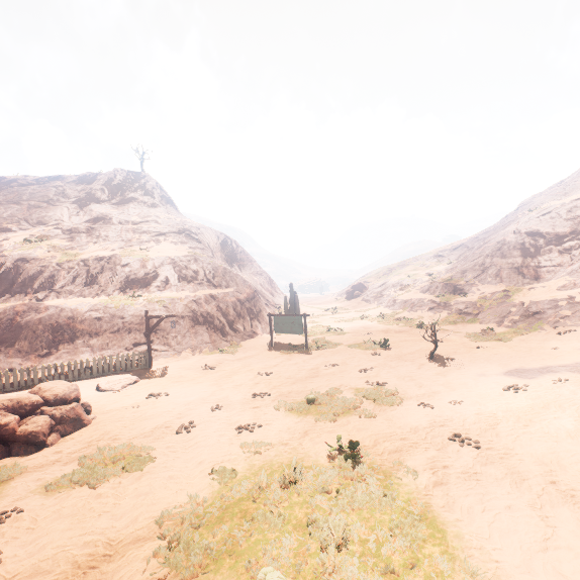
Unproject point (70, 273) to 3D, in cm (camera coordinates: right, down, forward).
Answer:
(-1610, -126, 2443)

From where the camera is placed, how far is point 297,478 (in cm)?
722

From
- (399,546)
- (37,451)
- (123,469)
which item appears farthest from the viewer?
(37,451)

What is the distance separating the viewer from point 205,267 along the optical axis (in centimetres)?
2772

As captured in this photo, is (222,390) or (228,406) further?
(222,390)

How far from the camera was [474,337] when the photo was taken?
19860 mm

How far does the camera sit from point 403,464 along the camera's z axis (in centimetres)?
748

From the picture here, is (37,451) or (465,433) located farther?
(37,451)

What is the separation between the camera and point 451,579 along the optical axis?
4711 mm

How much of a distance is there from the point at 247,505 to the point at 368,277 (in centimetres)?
5509

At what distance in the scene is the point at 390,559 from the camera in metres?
5.12

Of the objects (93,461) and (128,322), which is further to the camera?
(128,322)

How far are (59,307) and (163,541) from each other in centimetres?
1838

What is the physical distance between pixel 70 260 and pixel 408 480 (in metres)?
27.5

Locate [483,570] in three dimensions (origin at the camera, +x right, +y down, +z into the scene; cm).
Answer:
(283, 409, 478)

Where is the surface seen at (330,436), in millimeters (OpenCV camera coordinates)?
(1144, 4012, 9040)

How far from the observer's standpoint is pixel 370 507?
6.14 meters

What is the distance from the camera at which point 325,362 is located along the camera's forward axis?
1679 centimetres

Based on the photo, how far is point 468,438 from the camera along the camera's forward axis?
8236mm

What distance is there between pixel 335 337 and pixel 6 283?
2393 cm

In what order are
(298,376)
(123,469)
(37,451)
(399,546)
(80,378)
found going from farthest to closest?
(80,378) → (298,376) → (37,451) → (123,469) → (399,546)

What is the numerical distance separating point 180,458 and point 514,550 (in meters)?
7.17

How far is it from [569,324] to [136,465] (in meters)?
21.3
